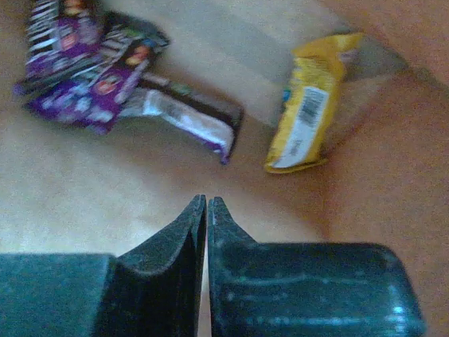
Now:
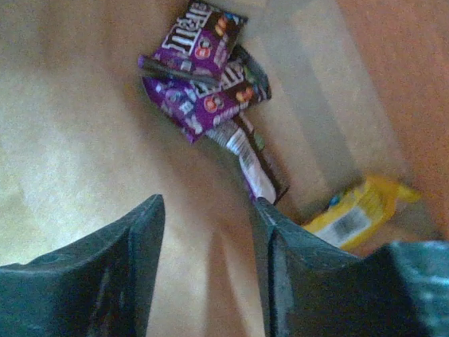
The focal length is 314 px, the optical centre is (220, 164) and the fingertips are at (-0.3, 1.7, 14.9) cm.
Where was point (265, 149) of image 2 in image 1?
[192, 91]
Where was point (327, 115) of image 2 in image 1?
[228, 18]
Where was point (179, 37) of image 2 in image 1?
[39, 43]
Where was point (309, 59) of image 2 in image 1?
out of view
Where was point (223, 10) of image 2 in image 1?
out of view
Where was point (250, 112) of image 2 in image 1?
[158, 68]
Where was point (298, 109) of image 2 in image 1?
[200, 32]
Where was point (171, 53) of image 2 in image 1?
[40, 62]
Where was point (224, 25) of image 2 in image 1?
[78, 2]
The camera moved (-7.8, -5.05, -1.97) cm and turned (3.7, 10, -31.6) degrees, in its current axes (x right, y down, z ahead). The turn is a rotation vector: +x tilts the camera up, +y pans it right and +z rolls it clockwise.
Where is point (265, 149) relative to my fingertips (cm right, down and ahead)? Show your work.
In image 1: (192, 91)
Lens distortion: small
With the camera's turn undone = (192, 91) rotated by (-3.7, -10, 31.6) degrees = (177, 91)
Shift in x = 177 - 265 = -88 px
Pixels from centre = 177 - 220 = -43 px
Depth = (focal length * move right - pixels from centre * move ahead) / shift = (314 * (-7.8) - (-43) * (-1.97)) / (-88) = (-2449.2 - 84.71) / (-88) = -2533.91 / (-88) = 28.8 cm
Right of the camera = (x - centre x) * depth / focal length = (265 - 220) * 28.8 / 314 = 4.1 cm
Down from the camera = (y - centre y) * depth / focal length = (149 - 164) * 28.8 / 314 = -1.4 cm
Offset = (right, down, depth) - fingertips = (4.1, -1.4, 28.8) - (-0.3, 1.7, 14.9) = (4.4, -3.1, 13.9) cm
Between the fingers? no
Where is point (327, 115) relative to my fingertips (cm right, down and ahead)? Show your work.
In image 1: (228, 18)
Lens distortion: small
With the camera's turn undone = (228, 18) rotated by (-3.7, -10, 31.6) degrees = (244, 53)
Shift in x = 244 - 327 = -83 px
Pixels from centre = 244 - 220 = 24 px
Depth = (focal length * move right - pixels from centre * move ahead) / shift = (314 * (-7.8) - 24 * (-1.97)) / (-83) = (-2449.2 - (-47.28)) / (-83) = -2401.92 / (-83) = 28.9 cm
Right of the camera = (x - centre x) * depth / focal length = (327 - 220) * 28.9 / 314 = 9.8 cm
Down from the camera = (y - centre y) * depth / focal length = (115 - 164) * 28.9 / 314 = -4.5 cm
Offset = (right, down, depth) - fingertips = (9.8, -4.5, 28.9) - (-0.3, 1.7, 14.9) = (10.1, -6.2, 14.0) cm
Between the fingers? no
